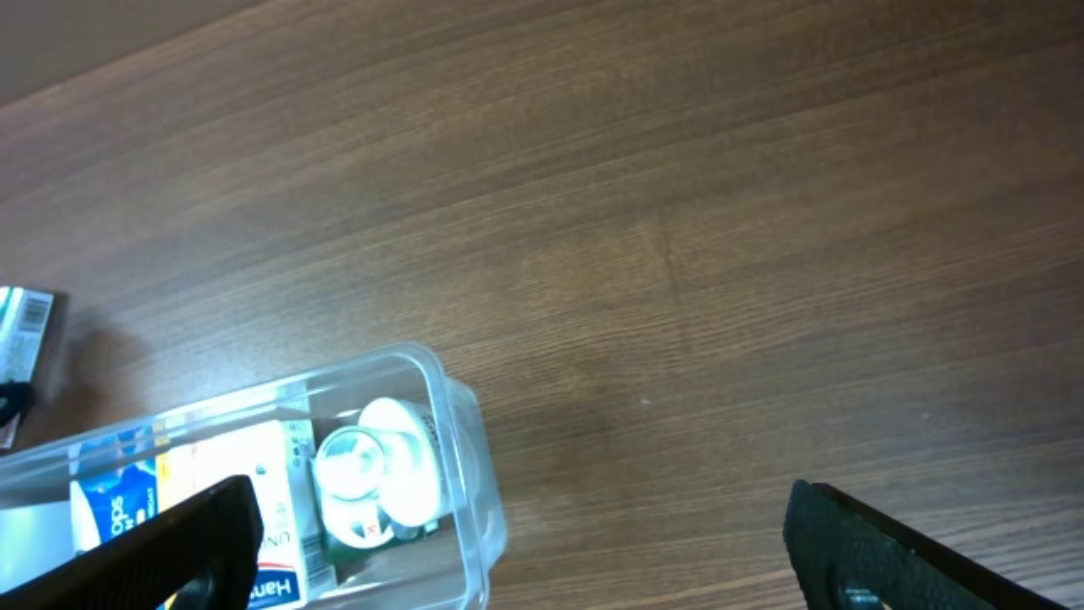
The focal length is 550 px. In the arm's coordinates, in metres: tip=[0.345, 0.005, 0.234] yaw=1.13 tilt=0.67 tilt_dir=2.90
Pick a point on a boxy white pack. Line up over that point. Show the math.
Boxy white pack: pixel (265, 451)
Spot straight below the gripper: (602, 453)
Error right in the image ≈ -0.196 m
Error up in the image ≈ 0.000 m
Image right, in the arm's axes = (cos(yaw), sin(yaw)) = (cos(1.13), sin(1.13)) = (0.427, 0.904)
Image up, in the arm's axes = (-sin(yaw), cos(yaw)) = (-0.904, 0.427)
Move = error right × image right + error up × image up = -0.196 × (0.427, 0.904) + 0.000 × (-0.904, 0.427) = (-0.084, -0.177) m
Target = tip + move = (0.345, 0.005) + (-0.084, -0.177) = (0.261, -0.172) m
Distance to move = √((-0.084)² + (-0.177)²) = 0.196 m
Already lined up (within 0.02 m)? 0.196 ≥ 0.02, so no
